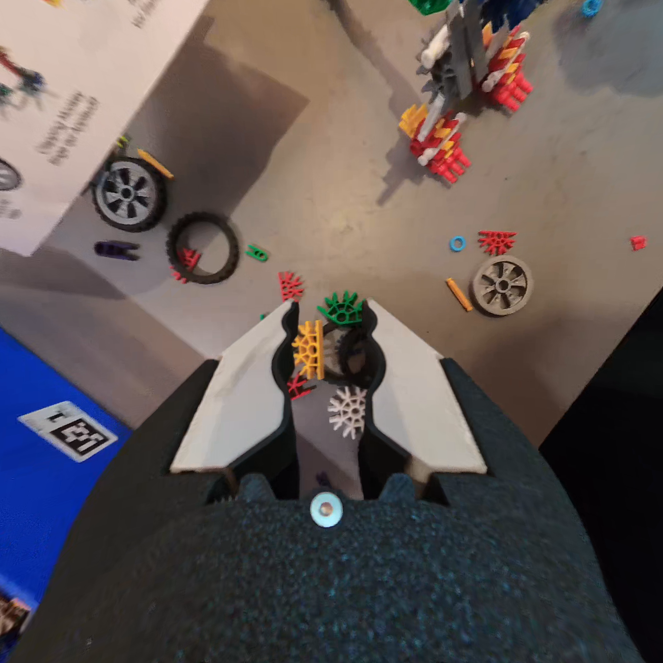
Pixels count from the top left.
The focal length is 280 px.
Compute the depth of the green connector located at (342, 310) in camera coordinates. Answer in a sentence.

Relative to the camera, the green connector located at (342, 310) sits at a depth of 17.7cm.

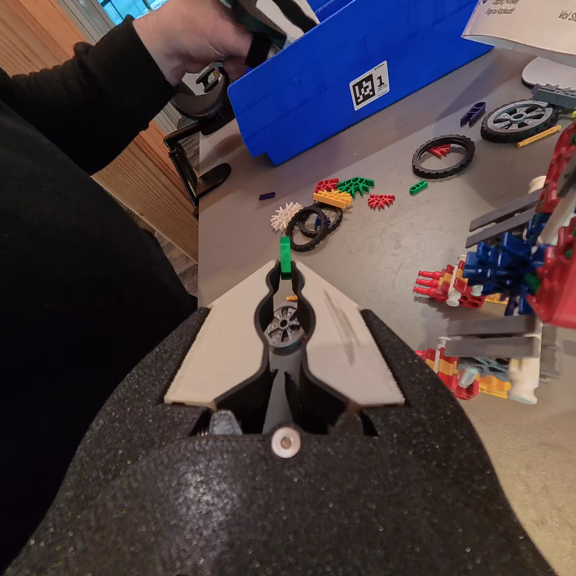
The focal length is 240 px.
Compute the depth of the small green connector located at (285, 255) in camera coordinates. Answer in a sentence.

Relative to the camera, the small green connector located at (285, 255) sits at a depth of 14.1cm.

